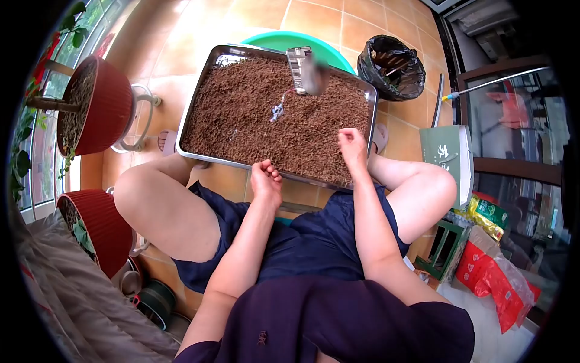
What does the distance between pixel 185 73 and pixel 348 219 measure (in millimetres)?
872

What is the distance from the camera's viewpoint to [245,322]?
211 millimetres

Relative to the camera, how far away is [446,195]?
1.088 feet

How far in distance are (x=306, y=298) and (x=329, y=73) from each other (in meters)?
0.630

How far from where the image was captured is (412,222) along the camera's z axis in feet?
1.208

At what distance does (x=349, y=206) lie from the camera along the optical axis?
47.6cm

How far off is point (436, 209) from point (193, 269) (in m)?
0.552

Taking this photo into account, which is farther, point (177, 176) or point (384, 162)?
point (384, 162)

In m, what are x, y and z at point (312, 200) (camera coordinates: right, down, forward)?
(0.087, 0.058, 0.774)

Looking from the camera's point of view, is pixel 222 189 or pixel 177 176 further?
pixel 222 189

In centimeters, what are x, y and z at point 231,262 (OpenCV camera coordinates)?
(-12.0, 15.1, 33.2)

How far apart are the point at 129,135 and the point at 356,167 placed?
94.7 cm

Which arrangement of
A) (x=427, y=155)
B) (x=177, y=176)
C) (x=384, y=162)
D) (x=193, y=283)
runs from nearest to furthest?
1. (x=193, y=283)
2. (x=177, y=176)
3. (x=384, y=162)
4. (x=427, y=155)

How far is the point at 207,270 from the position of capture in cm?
32.0

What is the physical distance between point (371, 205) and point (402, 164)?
0.685ft

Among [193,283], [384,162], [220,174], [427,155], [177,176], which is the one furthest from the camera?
[427,155]

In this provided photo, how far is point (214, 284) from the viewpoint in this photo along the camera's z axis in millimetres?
306

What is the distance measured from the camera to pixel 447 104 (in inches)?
33.85

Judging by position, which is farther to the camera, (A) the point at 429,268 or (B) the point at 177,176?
(A) the point at 429,268

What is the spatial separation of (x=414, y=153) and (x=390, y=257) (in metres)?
0.759

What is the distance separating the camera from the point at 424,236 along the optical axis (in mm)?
872

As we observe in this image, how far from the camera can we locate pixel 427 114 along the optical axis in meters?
0.807

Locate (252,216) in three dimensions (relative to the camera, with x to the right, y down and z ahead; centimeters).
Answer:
(-8.1, 6.3, 37.5)
